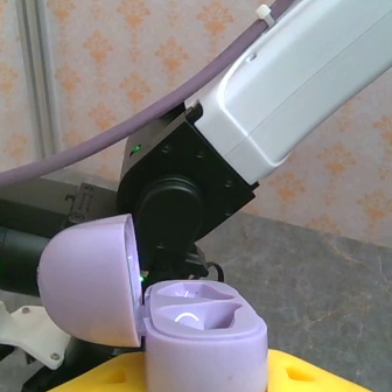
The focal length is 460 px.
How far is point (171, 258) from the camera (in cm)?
24.7
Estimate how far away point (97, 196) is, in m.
0.285
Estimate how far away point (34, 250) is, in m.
0.258
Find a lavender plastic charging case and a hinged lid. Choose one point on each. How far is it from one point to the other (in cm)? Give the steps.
Lavender plastic charging case: at (205, 379), depth: about 6.7 cm
Hinged lid: at (91, 281), depth: about 7.1 cm
Offset in the image plane: about 2.2 cm
Depth offset = 7.1 - 6.7 = 0.4 cm
Straight-line distance = sqrt(offset in the image plane^2 + depth offset^2) = sqrt(2.2^2 + 0.4^2) = 2.2 cm
